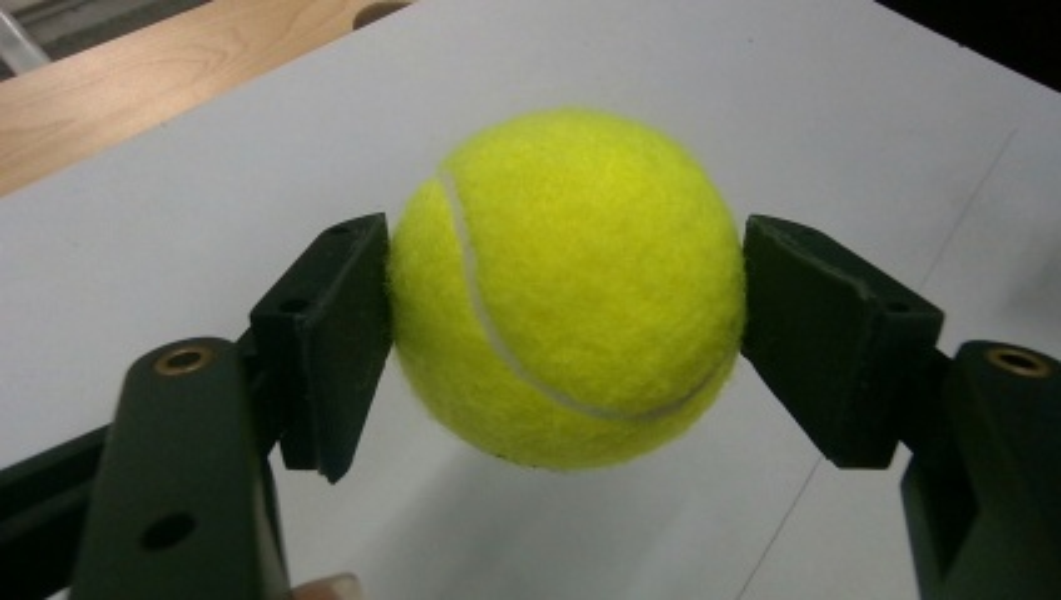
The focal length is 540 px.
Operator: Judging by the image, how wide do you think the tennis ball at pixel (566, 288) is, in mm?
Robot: 68 millimetres
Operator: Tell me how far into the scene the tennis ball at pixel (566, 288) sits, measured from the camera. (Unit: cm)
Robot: 8.9 centimetres
